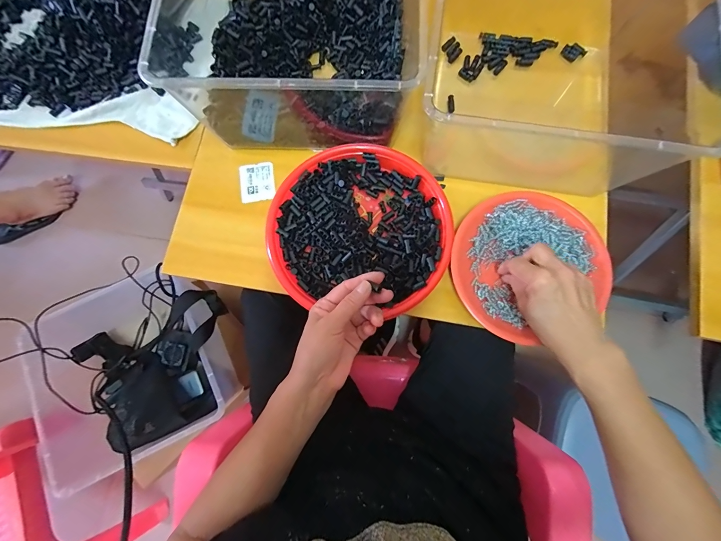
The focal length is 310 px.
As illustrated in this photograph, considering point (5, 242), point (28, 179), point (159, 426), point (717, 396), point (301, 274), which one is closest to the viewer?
point (301, 274)

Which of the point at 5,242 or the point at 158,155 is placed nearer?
the point at 158,155

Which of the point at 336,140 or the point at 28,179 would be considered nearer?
the point at 336,140

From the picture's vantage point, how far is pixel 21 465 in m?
0.549

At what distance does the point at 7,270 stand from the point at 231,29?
3.834ft

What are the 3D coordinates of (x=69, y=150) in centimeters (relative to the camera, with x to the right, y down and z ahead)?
(-46.0, -18.9, 48.3)

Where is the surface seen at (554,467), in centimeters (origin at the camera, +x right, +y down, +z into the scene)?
(23.3, 23.7, 36.6)

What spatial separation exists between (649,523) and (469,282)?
0.263 metres

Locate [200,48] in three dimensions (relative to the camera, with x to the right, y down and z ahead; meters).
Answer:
(-0.260, -0.360, 0.497)

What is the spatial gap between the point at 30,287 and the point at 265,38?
1163 mm

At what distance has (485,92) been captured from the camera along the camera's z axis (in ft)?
1.535

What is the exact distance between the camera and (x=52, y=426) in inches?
22.80

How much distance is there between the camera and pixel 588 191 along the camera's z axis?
0.422 metres

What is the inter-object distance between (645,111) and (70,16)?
0.867m

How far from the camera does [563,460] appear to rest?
0.372 m

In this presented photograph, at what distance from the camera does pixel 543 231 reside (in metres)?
0.397

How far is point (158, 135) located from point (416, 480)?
1.899ft

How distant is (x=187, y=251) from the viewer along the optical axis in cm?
43.2

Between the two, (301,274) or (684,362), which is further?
(684,362)

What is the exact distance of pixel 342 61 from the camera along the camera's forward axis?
18.79 inches

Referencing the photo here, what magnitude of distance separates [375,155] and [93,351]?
69.0cm

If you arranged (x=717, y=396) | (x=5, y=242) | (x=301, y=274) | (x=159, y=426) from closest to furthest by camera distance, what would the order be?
(x=301, y=274), (x=159, y=426), (x=717, y=396), (x=5, y=242)

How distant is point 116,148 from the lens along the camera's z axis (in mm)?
474
